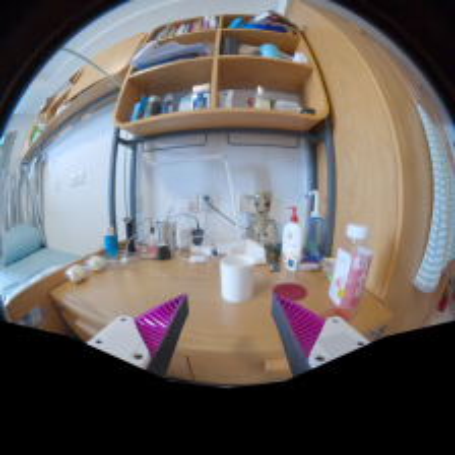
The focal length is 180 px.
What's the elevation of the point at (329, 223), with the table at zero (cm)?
14.2
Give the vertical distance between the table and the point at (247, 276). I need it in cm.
6.4
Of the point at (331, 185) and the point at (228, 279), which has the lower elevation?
point at (228, 279)
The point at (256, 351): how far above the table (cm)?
0.0
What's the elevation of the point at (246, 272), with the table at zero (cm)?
7.4
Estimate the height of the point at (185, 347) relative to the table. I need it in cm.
0.0
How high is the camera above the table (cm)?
22.6
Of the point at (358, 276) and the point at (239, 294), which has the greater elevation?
point at (358, 276)
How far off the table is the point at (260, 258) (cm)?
2.6
